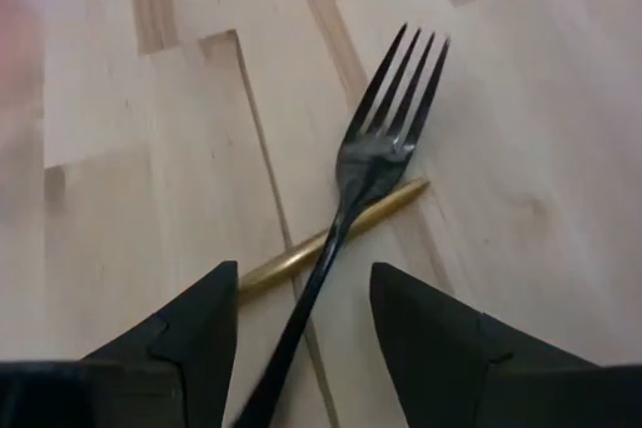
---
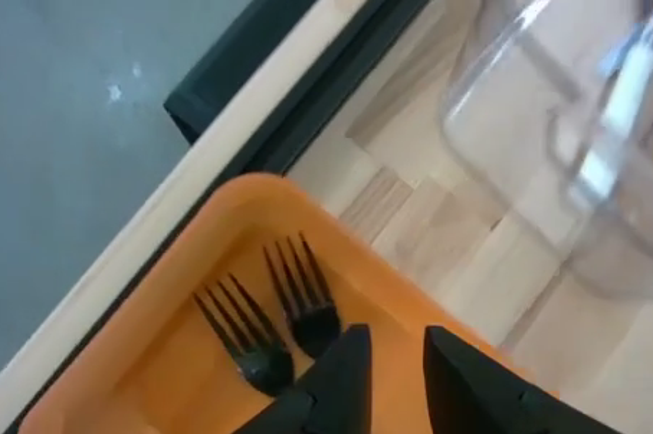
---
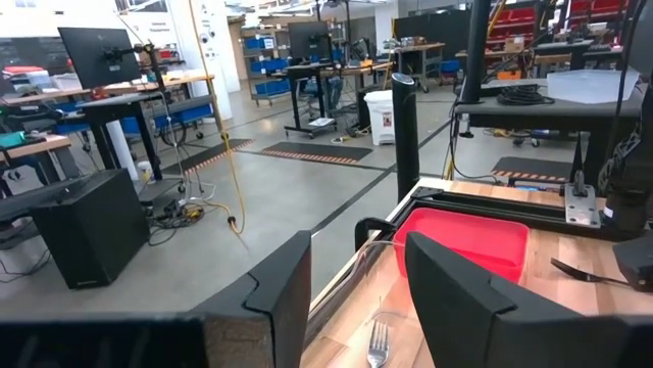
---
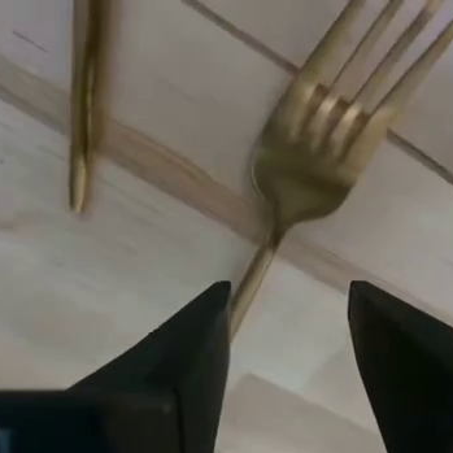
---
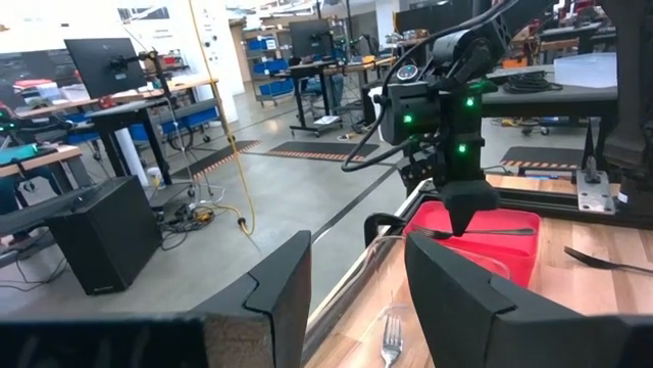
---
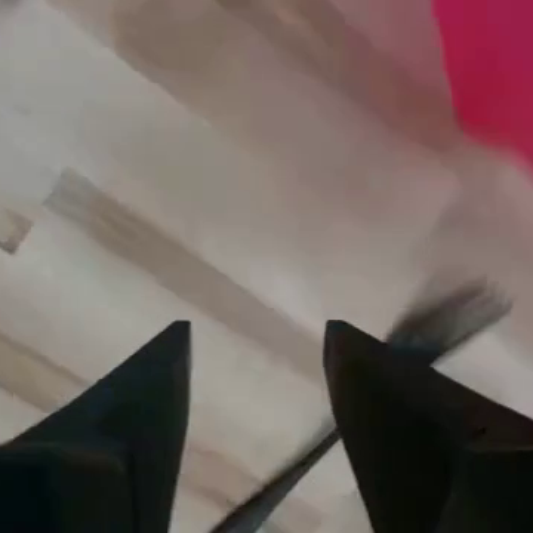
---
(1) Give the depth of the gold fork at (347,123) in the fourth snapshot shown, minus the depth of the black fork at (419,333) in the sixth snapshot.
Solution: -3.7 inches
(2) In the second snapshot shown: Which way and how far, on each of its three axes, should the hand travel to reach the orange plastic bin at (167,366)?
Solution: Left 3.8 inches / down 2.4 inches / forward 3.3 inches
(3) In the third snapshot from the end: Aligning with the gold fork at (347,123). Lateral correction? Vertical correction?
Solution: Right 0.4 inches / up 1.7 inches
